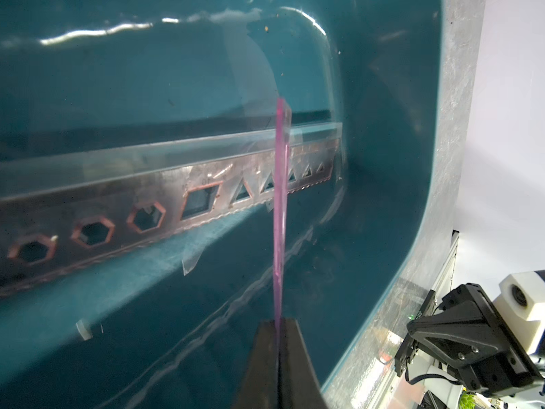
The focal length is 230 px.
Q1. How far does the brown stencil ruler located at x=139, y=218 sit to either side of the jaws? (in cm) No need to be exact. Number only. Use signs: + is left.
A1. 5

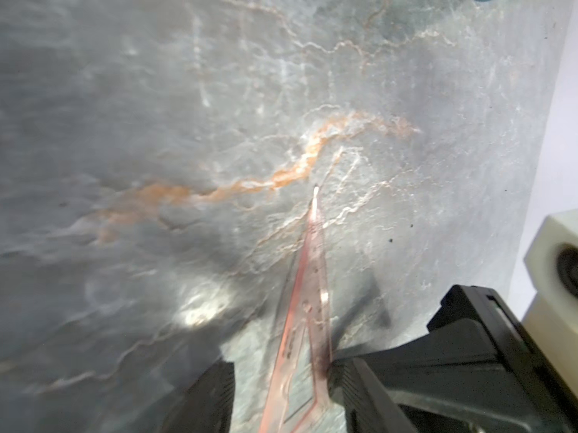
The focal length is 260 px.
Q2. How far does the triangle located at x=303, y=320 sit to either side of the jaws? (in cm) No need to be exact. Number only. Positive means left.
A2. -1

